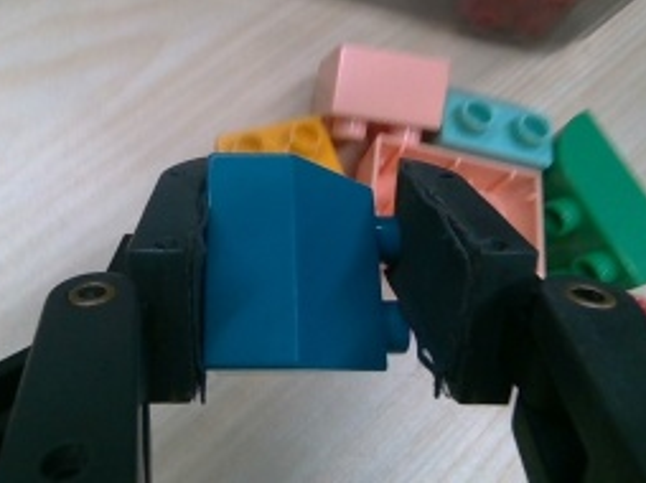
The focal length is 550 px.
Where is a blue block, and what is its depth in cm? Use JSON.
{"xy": [497, 130], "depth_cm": 15.4}
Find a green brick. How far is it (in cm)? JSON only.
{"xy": [609, 235], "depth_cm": 14.1}
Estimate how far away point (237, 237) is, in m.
0.089
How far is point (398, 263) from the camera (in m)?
0.101
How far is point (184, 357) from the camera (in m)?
0.076
